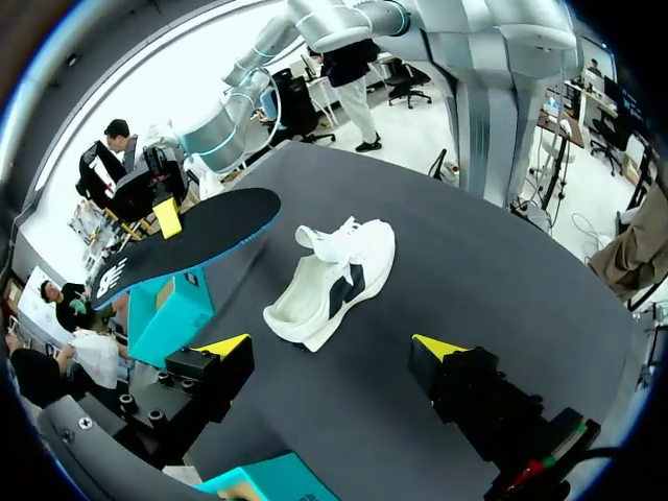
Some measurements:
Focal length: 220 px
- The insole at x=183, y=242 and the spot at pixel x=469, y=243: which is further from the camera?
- It's the spot at pixel x=469, y=243.
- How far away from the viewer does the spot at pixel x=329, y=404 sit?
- That's 0.313m.
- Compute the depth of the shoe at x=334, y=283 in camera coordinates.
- I'd say 0.345m.
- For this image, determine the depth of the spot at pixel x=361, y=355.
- Maybe 0.347m.
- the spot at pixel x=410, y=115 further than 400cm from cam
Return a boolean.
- False
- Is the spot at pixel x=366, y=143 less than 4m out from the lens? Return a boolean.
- True
